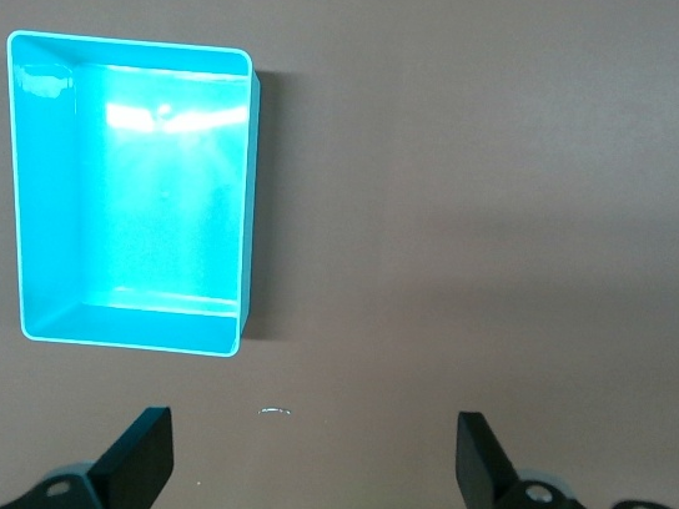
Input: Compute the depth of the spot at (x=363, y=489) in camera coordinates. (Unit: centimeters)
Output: 67.1 centimeters
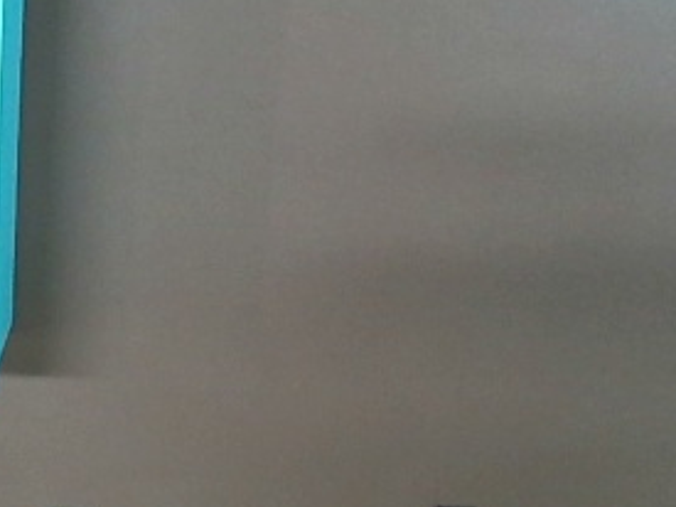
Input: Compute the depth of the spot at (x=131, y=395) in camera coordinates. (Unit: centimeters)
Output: 63.0 centimeters
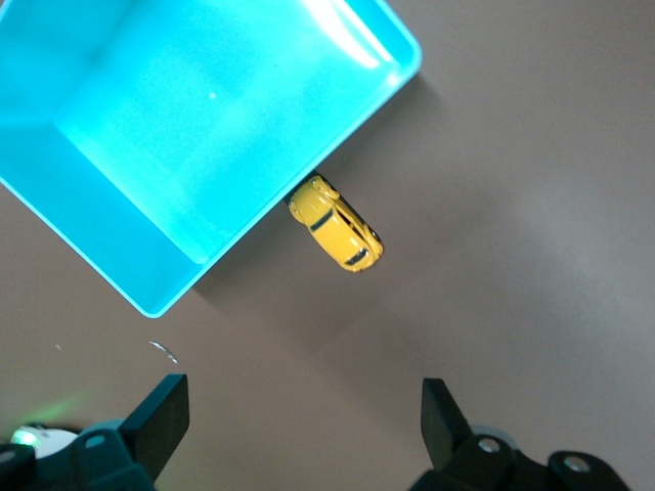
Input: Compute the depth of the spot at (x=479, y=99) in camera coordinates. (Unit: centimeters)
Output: 35.6 centimeters
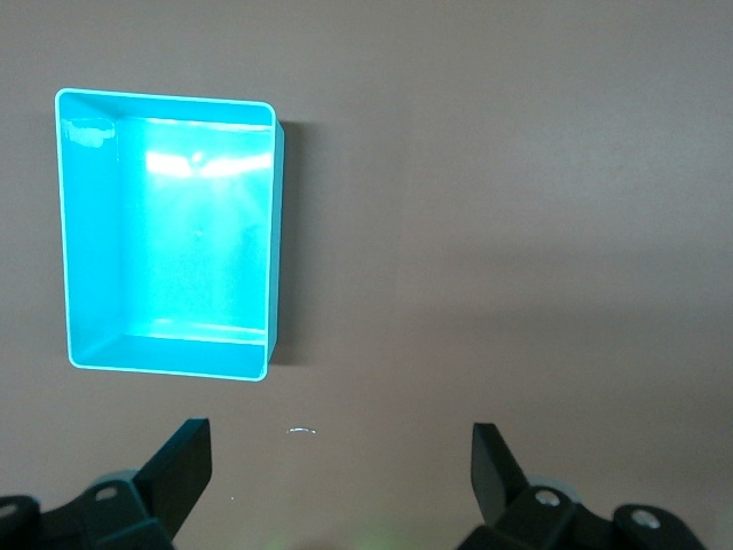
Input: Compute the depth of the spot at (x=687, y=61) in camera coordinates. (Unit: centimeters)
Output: 56.9 centimeters
